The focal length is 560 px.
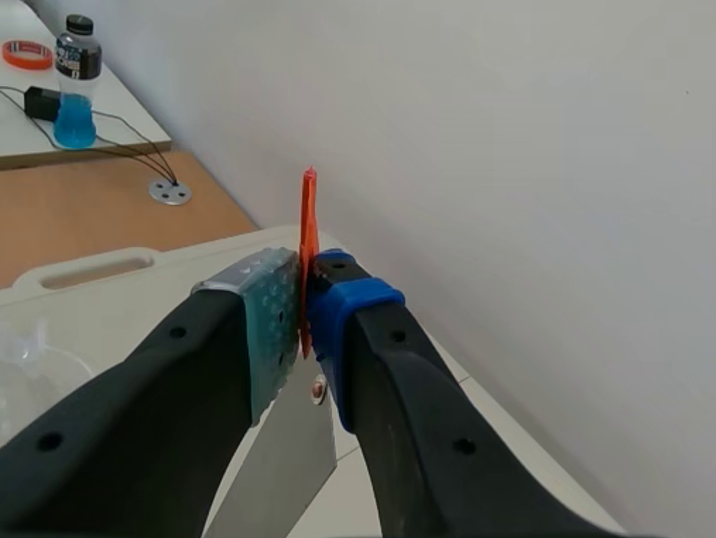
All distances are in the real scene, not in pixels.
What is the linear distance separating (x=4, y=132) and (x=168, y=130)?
301mm

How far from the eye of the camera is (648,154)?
1.722 feet

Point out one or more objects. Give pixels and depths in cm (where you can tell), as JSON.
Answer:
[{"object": "plate", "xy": [269, 494]}, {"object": "bottle", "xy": [74, 102], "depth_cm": 94.9}]

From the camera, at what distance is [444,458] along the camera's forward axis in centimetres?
6.3

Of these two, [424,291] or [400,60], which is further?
[424,291]

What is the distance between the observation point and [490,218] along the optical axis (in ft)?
2.18

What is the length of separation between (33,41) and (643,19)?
3.993ft

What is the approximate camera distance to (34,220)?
831 mm

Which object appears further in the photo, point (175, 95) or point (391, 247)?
point (175, 95)

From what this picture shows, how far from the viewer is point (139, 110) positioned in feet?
3.72

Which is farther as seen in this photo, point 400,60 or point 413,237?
point 413,237

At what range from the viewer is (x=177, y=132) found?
1114mm

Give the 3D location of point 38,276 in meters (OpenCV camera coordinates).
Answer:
(-0.286, 0.006, 0.492)

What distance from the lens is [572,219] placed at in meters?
0.59

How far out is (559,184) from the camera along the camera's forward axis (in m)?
0.59

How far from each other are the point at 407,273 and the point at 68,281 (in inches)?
17.15

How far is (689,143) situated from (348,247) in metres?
0.48

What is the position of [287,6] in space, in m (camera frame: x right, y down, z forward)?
(-0.105, -0.391, 0.811)
